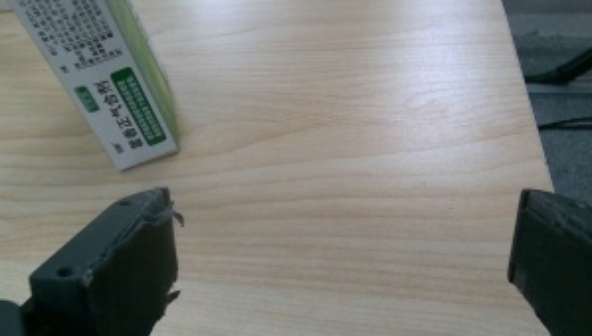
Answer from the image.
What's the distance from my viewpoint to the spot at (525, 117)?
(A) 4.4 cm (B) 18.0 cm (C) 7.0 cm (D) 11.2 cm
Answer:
B
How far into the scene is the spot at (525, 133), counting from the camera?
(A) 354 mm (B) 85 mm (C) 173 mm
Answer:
C
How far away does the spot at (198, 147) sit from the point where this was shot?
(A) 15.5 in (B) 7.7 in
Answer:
B
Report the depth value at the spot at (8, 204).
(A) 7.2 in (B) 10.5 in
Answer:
A
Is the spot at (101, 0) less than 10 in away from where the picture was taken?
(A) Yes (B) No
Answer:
A
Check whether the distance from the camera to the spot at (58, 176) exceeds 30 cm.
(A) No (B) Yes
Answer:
A
